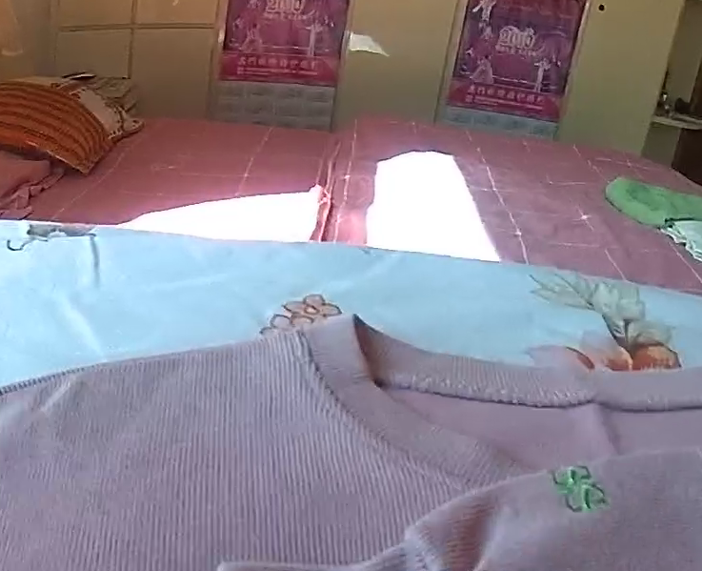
[INFO] nearest pick (the spot at x=648, y=524, the spot at x=40, y=25): the spot at x=648, y=524
[INFO] nearest pick (the spot at x=452, y=388, the spot at x=79, y=42): the spot at x=452, y=388
[INFO] nearest pick (the spot at x=677, y=357, the spot at x=398, y=466): the spot at x=398, y=466
[INFO] the spot at x=193, y=390 camera range: 21.8 cm
[INFO] real distance the spot at x=193, y=390 to the spot at x=677, y=357: 19.4 cm
